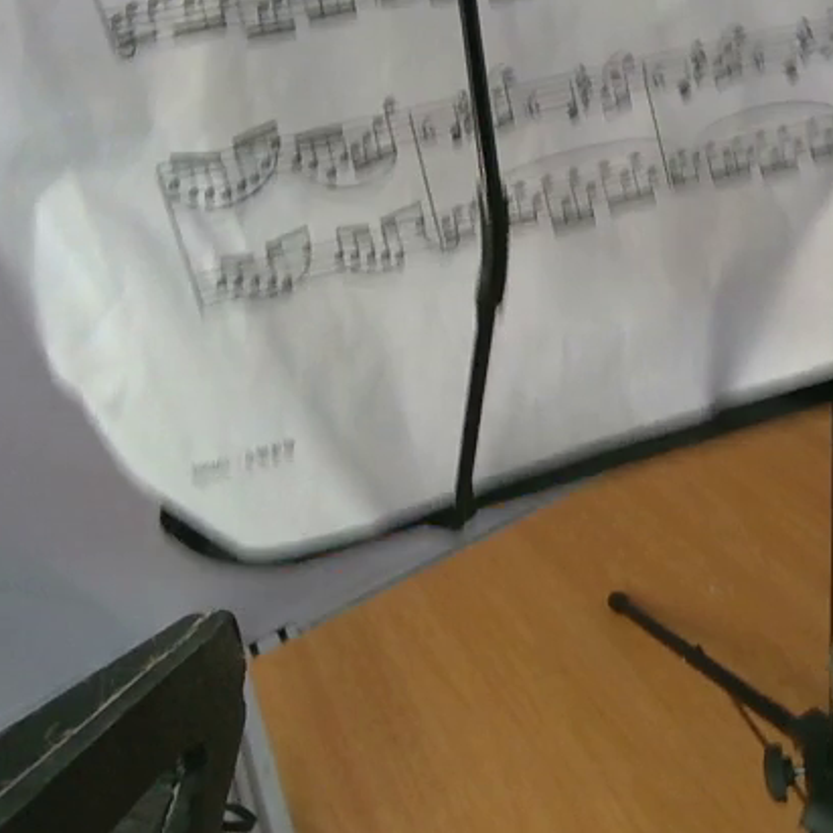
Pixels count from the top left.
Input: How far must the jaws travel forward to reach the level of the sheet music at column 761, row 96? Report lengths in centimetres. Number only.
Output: 9.8
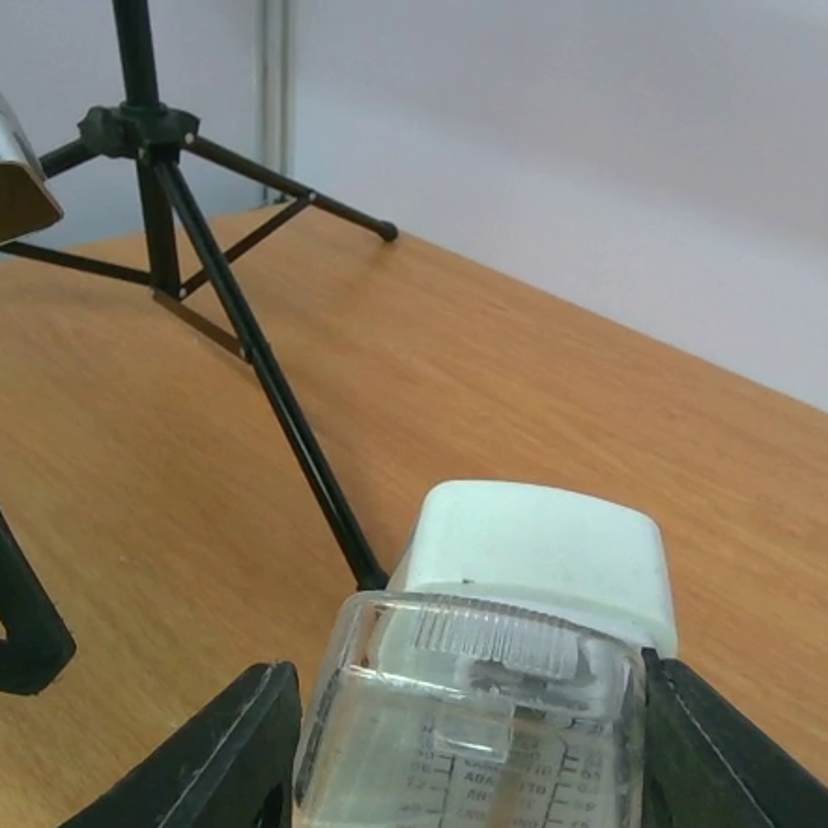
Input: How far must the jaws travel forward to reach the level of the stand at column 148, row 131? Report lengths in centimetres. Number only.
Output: 38.0
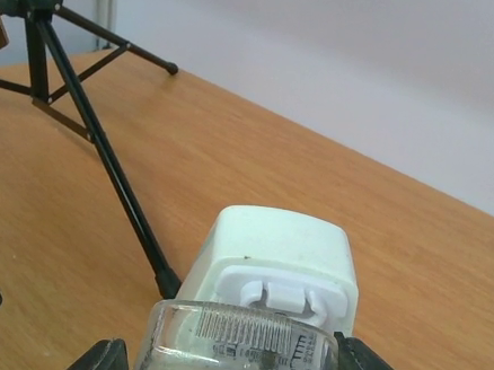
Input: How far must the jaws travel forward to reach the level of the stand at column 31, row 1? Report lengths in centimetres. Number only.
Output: 38.6
